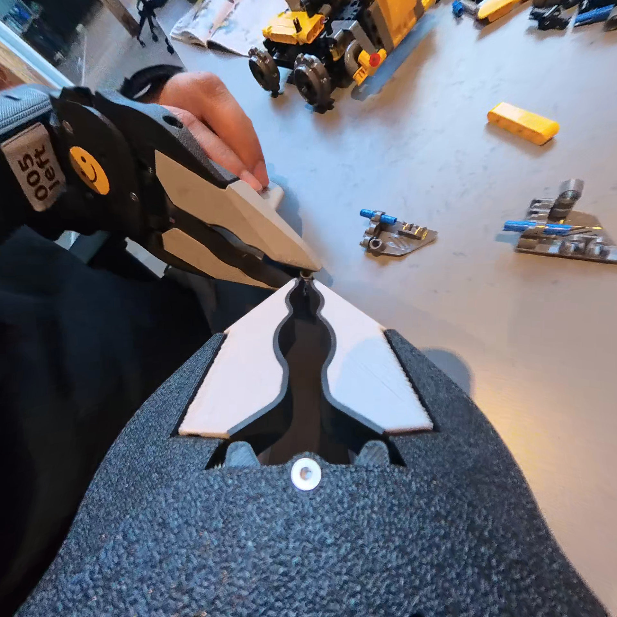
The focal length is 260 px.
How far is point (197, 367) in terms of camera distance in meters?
0.081

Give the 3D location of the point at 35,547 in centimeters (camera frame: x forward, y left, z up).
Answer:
(16.7, 17.6, -15.4)

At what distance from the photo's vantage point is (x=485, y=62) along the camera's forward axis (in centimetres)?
17.8

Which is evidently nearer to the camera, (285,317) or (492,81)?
(285,317)

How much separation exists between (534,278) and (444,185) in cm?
7.7

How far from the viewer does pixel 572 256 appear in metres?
0.122

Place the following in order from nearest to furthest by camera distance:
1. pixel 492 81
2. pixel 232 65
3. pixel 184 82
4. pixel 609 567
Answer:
1. pixel 609 567
2. pixel 184 82
3. pixel 492 81
4. pixel 232 65

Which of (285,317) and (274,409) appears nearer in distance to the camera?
(274,409)

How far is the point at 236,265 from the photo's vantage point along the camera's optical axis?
0.163 meters

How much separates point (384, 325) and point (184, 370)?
0.110 metres

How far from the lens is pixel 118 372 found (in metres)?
0.222

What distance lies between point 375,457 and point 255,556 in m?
0.029

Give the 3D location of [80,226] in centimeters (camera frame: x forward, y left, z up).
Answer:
(33.1, 29.1, 10.4)

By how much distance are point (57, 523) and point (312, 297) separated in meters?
0.232

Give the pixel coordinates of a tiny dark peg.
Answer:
(304,277)

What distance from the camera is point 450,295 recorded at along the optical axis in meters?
0.142

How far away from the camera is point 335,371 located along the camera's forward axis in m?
0.080

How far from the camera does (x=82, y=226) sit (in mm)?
333
